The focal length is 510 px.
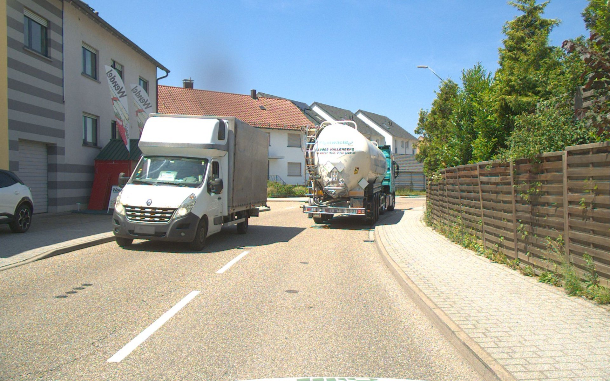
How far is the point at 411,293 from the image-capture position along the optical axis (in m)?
7.60

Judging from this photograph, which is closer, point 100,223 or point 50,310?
point 50,310

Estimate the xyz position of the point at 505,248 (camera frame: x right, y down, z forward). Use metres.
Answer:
(3.63, 1.07, 9.50)

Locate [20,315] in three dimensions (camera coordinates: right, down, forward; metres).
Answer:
(-3.32, 1.40, 5.89)

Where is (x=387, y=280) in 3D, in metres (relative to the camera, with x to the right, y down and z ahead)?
(1.31, 1.50, 8.68)

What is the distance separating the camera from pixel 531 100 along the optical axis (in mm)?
11523

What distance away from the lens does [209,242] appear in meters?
12.3

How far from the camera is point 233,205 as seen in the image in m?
13.8

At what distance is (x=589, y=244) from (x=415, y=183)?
188 feet

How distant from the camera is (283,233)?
16581mm

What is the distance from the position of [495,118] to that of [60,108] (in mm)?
15402

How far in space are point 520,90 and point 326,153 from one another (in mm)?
7904

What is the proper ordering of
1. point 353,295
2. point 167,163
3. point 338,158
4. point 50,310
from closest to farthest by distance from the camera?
point 50,310 < point 353,295 < point 167,163 < point 338,158

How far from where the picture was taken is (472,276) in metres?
8.24

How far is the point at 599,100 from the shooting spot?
6.20m

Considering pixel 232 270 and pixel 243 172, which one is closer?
pixel 232 270

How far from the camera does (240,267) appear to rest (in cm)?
958

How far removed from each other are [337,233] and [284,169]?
33.8m

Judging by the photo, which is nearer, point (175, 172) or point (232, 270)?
point (232, 270)

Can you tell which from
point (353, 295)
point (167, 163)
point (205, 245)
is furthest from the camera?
point (167, 163)

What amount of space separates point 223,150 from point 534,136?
7.75 m

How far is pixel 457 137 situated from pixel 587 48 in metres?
11.0

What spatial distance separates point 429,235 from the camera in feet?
48.2
